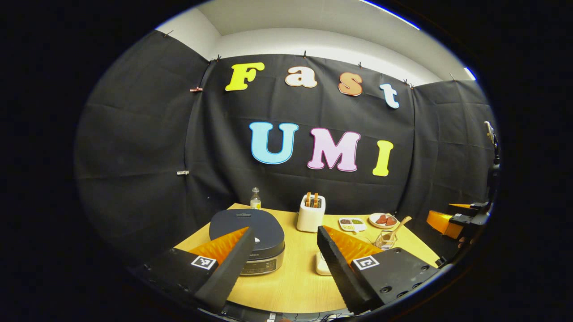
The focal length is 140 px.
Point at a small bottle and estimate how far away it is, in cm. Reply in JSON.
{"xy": [255, 199], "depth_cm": 74.9}
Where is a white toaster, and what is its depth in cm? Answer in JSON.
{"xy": [310, 213], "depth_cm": 60.6}
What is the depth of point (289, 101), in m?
0.88
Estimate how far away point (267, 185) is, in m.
0.90
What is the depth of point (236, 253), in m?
0.09
